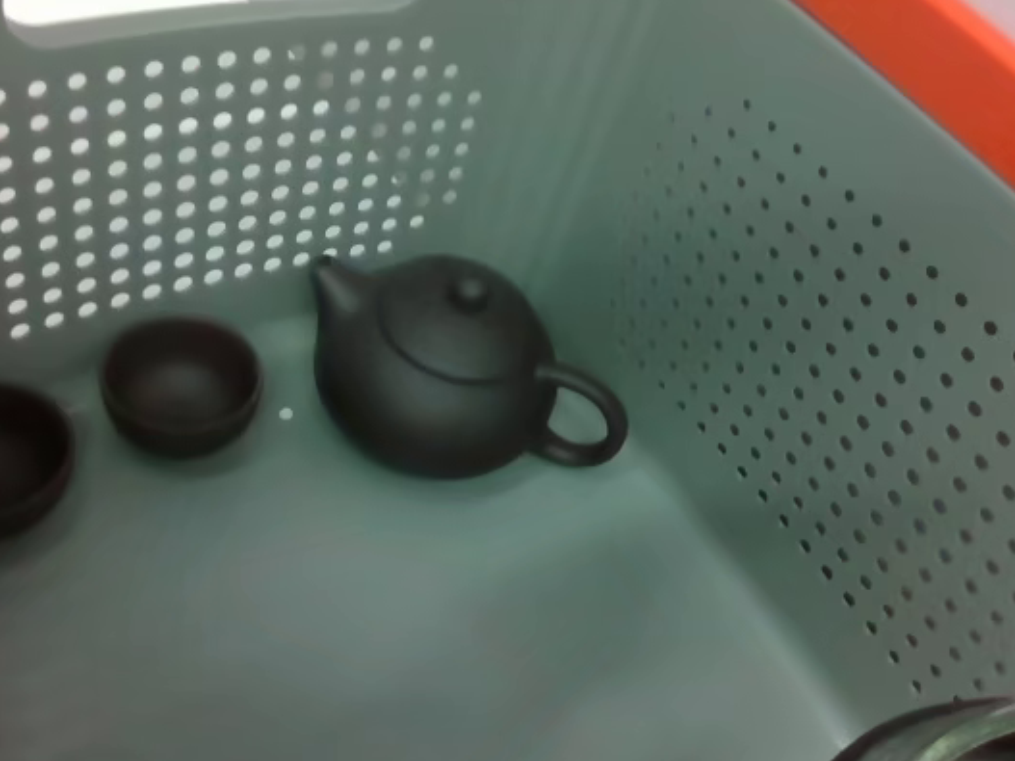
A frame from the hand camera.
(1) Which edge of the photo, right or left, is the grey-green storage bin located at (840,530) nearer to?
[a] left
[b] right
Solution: b
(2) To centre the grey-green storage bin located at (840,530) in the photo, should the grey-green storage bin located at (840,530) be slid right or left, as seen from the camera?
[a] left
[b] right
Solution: a
